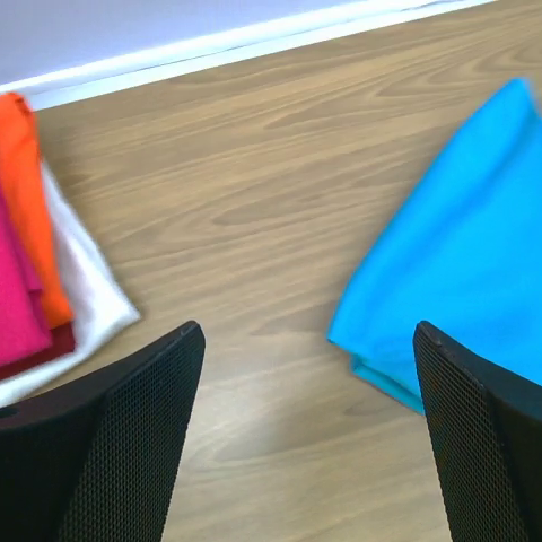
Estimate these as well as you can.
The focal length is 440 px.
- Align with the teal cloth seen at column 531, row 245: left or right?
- Right
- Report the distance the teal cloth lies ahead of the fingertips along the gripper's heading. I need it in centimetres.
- Approximately 14.9cm
